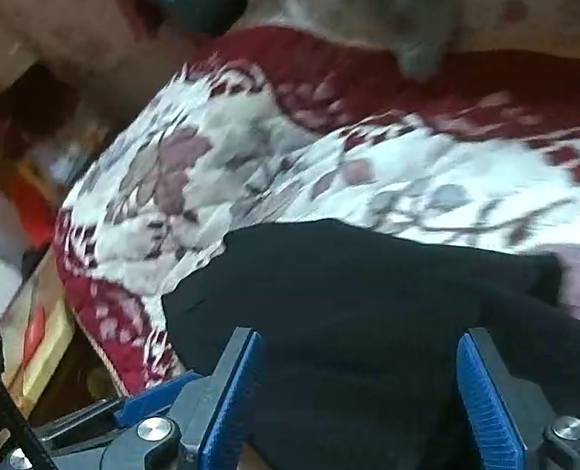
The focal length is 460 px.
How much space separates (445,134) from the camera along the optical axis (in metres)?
0.352

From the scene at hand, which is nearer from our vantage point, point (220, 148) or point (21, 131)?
point (220, 148)

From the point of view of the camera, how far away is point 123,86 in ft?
4.953

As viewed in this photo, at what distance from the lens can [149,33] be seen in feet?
3.223

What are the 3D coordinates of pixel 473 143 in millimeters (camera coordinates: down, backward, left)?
(-71, -330, -141)

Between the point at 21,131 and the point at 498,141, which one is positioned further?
the point at 21,131

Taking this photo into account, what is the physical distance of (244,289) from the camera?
0.325 m

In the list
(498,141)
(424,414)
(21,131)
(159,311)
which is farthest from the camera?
(21,131)

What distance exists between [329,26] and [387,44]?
124 mm

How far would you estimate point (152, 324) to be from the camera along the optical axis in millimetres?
513

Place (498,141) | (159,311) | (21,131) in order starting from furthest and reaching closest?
(21,131)
(159,311)
(498,141)

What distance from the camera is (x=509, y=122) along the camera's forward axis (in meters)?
0.323

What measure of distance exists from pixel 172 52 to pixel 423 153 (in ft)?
4.108

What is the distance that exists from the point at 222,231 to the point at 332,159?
0.522ft

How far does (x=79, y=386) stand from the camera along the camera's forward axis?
29.11 inches

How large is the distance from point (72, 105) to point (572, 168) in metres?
1.502

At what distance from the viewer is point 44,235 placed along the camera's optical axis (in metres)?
1.496

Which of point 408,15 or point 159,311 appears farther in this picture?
point 159,311

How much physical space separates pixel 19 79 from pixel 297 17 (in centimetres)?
125.8

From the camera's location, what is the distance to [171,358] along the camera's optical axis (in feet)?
1.320

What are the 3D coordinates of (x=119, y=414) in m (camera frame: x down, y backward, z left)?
(0.104, -0.240, 0.102)

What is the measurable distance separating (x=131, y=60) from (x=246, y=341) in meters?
1.547

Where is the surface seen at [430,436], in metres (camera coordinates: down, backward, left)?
(0.081, -0.164, -0.054)
